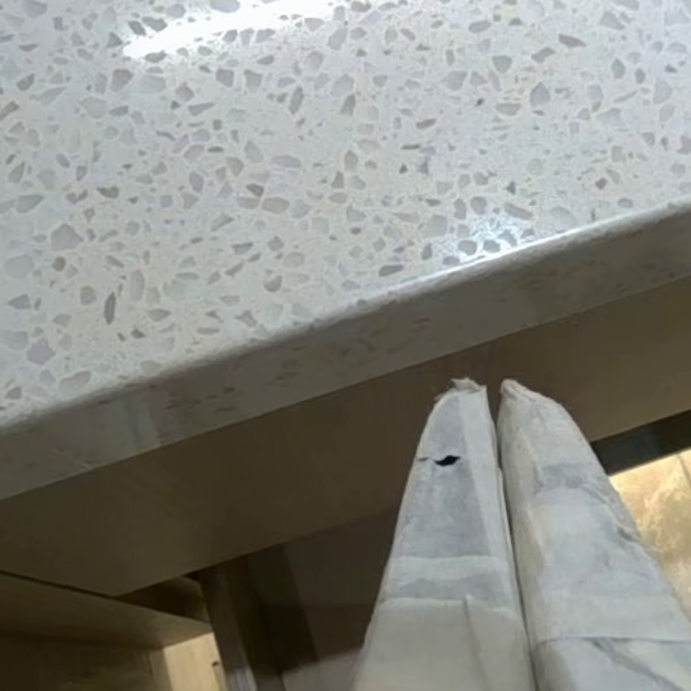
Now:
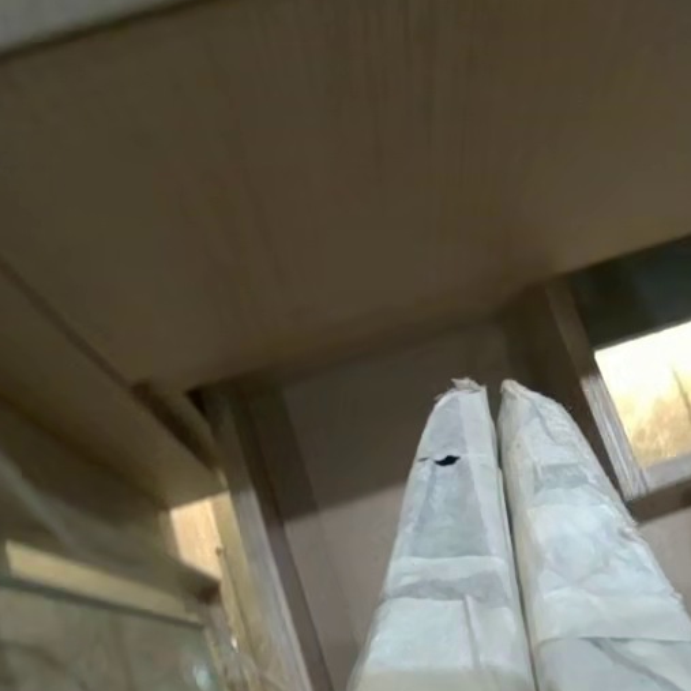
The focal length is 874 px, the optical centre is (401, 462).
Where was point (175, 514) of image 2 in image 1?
[168, 650]
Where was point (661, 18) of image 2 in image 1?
out of view
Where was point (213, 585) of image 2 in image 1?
out of view
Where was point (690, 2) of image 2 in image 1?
out of view
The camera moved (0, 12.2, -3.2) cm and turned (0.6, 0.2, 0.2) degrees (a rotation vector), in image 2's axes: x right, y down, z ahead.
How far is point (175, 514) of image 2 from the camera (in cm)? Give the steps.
Match in image 1: (168, 650)
Lens distortion: small
Corrected for the turn = (168, 650) rotated by (-0.6, -0.2, -0.2) degrees = (165, 661)
Disparity in y = 661 − 514 = 147 px
Pixels from centre = 661 − 462 = 199 px
Depth = (focal length × move down − pixels from centre × move ahead) / disparity = (874 × 12.2 − 199 × (-3.2)) / 147 = (10662.8 − (-636.8)) / 147 = 11299.6 / 147 = 76.9 cm
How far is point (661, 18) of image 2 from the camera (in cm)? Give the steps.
Match in image 1: out of view, so can't triangulate
Depth by eye ≈ 31.9 cm
